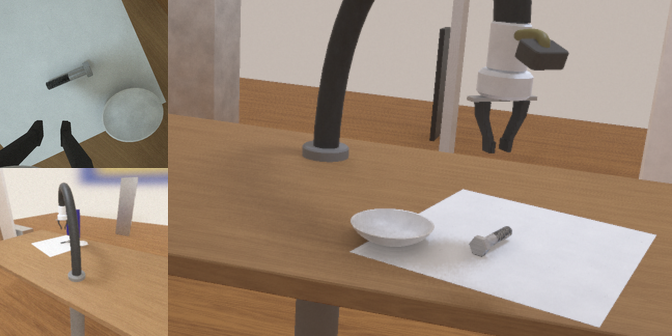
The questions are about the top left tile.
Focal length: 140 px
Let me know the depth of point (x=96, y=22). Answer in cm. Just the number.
24.5
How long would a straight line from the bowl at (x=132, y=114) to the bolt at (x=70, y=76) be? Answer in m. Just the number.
0.151
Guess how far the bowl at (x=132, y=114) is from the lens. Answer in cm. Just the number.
29.6
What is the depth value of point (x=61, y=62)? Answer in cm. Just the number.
26.3
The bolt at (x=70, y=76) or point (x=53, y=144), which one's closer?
bolt at (x=70, y=76)
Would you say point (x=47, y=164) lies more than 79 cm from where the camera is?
No
